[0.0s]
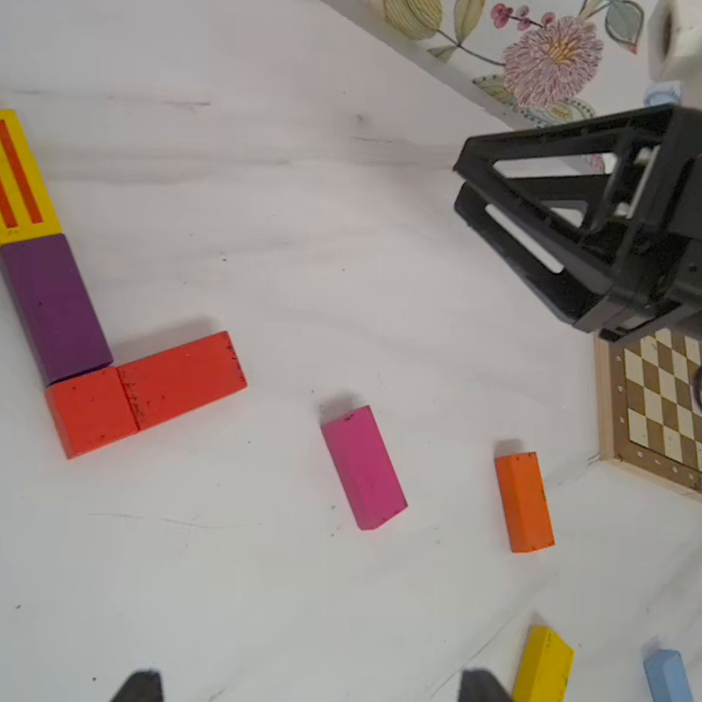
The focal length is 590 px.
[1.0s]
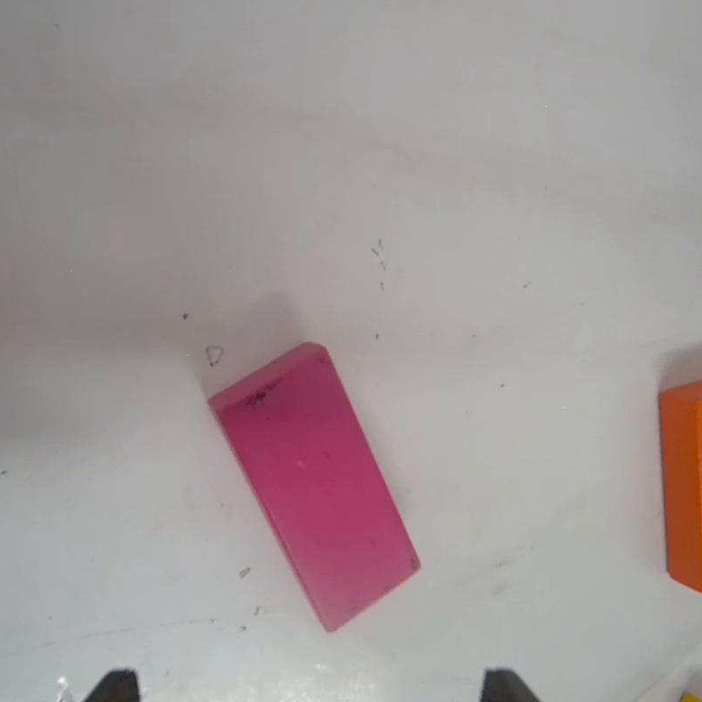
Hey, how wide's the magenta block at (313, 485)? About 0.029 m.
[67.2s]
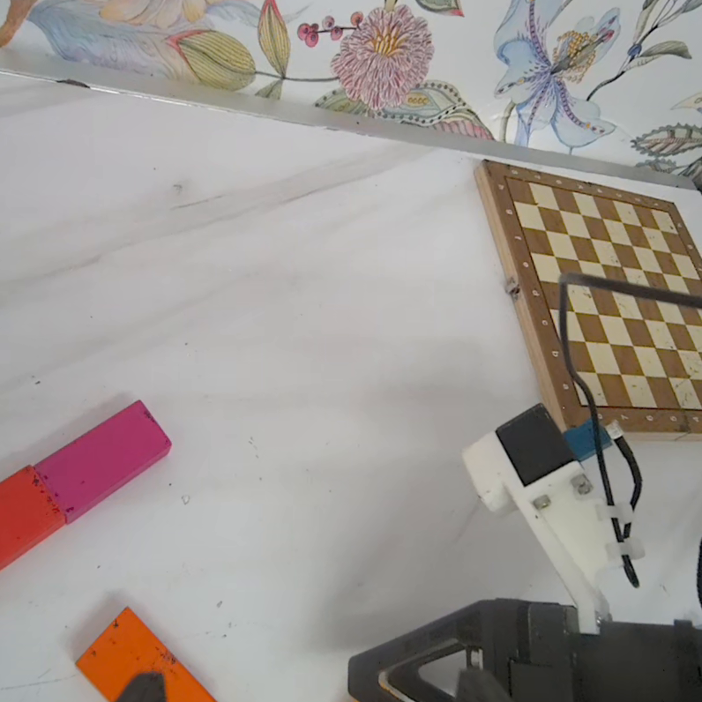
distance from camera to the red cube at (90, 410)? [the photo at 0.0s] About 0.257 m.
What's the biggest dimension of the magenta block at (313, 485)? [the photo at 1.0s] About 0.061 m.
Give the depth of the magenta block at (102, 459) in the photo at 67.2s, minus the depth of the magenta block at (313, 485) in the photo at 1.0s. 0.152 m.
